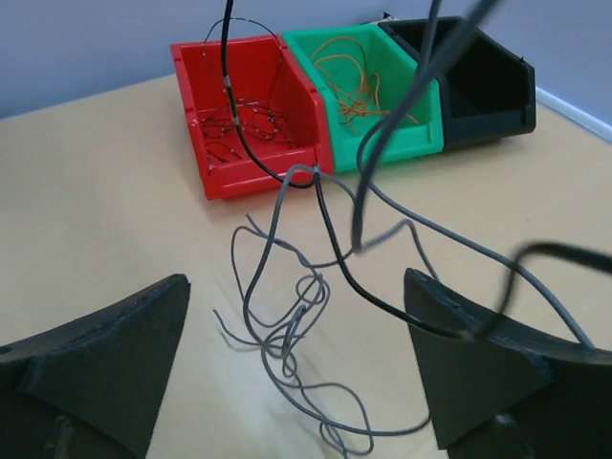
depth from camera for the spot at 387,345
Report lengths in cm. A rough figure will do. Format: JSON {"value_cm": 28}
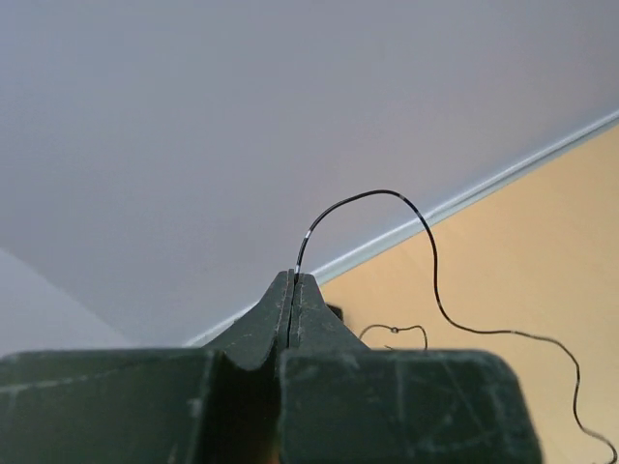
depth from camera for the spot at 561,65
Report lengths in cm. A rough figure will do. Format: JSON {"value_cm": 65}
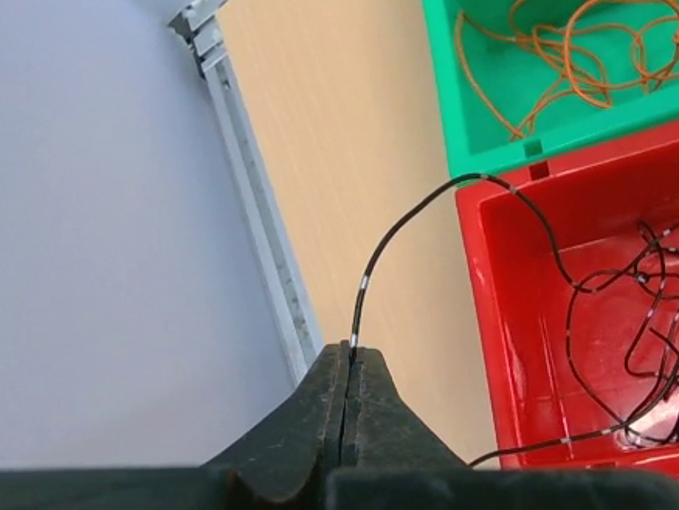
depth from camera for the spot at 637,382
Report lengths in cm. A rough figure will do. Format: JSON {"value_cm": 26}
